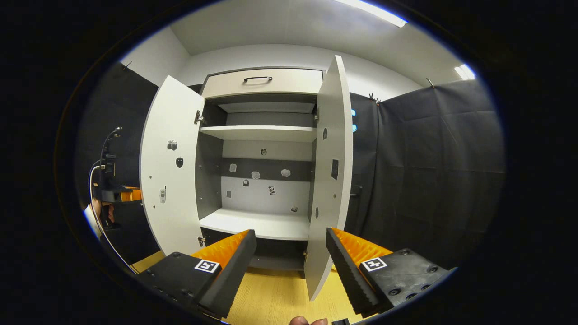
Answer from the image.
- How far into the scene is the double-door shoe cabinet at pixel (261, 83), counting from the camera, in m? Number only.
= 0.499
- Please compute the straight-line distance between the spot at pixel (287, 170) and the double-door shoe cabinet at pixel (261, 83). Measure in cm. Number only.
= 54.2
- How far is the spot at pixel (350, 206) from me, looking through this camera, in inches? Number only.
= 41.3
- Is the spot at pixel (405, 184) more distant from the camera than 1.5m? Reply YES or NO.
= NO
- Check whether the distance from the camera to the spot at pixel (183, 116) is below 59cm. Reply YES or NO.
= YES
